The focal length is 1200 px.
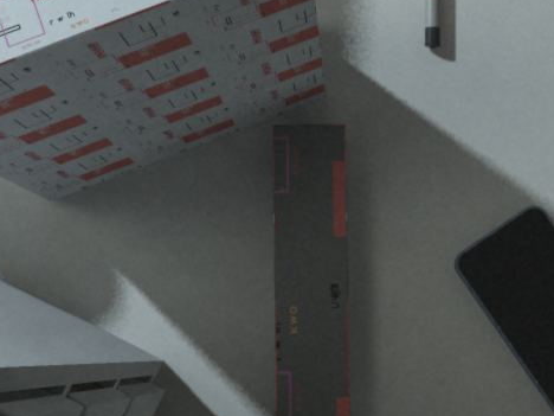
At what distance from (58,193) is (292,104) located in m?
0.17

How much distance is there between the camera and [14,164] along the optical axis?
68.5cm

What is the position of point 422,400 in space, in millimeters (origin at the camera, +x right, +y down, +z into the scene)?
(94, 125, 785)

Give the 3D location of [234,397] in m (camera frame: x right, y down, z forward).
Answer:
(-0.027, 0.124, 0.793)

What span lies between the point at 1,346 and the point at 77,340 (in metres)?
0.17

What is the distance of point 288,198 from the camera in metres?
0.77

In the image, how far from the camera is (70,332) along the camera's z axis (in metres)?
0.68

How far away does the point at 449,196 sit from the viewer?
2.623ft

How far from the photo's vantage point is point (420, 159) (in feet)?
2.64

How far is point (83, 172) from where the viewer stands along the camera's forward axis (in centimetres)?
76.7

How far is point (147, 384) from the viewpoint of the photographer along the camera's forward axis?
30.15 inches

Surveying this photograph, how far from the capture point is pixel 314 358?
756mm

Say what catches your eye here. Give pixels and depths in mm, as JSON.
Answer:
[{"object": "battery", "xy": [432, 14], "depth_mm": 804}, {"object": "box", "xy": [311, 280], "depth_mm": 762}]
